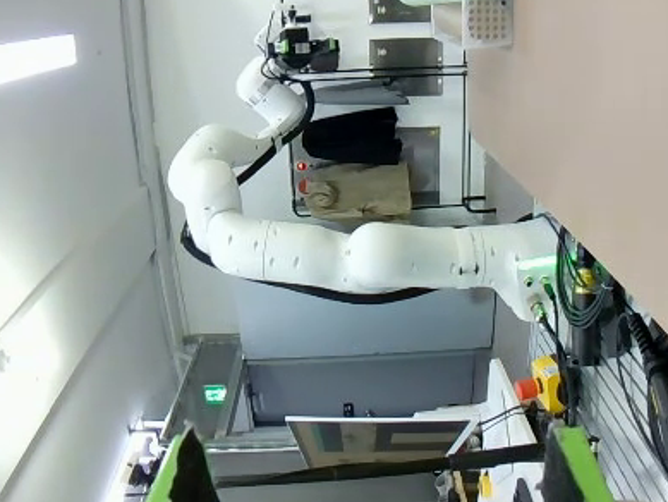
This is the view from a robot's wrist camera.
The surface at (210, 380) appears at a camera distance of 14.8 ft.
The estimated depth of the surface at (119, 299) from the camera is 12.0 ft.
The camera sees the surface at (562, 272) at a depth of 3.3 ft.
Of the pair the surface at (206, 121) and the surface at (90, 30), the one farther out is the surface at (206, 121).
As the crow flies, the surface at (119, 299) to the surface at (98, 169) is 2.7 ft.
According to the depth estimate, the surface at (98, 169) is 11.2 ft from the camera.
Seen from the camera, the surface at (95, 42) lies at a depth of 10.8 ft.
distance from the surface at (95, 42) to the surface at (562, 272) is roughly 10.4 ft
